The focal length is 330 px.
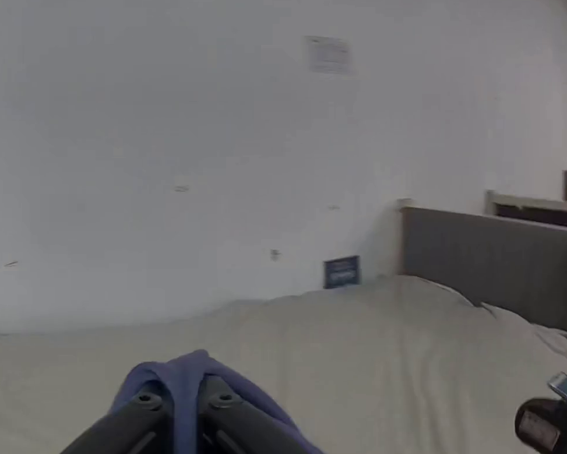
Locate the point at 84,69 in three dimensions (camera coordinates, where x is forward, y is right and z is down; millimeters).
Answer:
(923, -653, -570)

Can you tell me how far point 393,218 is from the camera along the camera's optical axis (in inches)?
58.63

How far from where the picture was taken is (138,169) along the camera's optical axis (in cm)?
104.3

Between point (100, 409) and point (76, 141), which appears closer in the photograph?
point (100, 409)

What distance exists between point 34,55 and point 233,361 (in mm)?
1218

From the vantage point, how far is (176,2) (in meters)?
1.031

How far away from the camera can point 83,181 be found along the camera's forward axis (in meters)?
0.965

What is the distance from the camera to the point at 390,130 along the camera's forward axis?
1467mm

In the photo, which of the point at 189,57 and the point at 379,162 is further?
the point at 379,162

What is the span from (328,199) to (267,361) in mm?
737

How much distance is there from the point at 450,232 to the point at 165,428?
1.281 m

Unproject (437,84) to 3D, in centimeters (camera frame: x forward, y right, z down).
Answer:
(159.4, 86.4, -72.6)

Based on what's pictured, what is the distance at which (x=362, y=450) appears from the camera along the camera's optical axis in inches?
20.32

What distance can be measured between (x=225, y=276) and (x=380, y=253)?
0.723 m

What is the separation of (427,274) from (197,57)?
3.942ft

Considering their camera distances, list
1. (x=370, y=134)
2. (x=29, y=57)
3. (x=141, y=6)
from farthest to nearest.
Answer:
(x=370, y=134) → (x=141, y=6) → (x=29, y=57)

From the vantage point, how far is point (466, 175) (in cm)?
173.3

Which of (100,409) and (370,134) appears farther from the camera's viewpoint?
(370,134)

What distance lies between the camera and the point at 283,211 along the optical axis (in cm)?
128.2

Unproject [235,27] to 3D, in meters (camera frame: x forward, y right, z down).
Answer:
(1.134, -0.139, -0.768)

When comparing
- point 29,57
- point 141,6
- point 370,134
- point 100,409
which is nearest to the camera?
point 100,409

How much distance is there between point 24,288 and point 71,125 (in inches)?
24.34

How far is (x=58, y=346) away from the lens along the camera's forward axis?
2.652 feet
